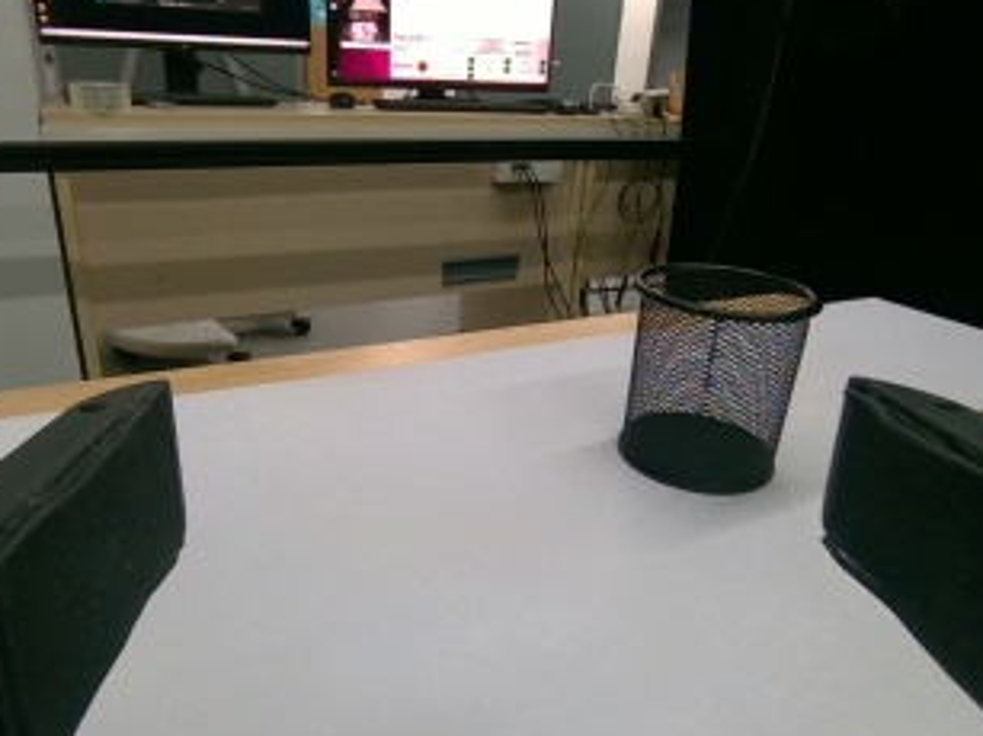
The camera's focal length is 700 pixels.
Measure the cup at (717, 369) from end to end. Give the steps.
True size: about 12.5 cm
Opposite edges: (702, 492), (730, 266)
Size in the image = sqrt((730 - 702)^2 + (492 - 266)^2) = 228 px
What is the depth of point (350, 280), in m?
1.593
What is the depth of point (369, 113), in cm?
152.4
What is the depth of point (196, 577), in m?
0.282
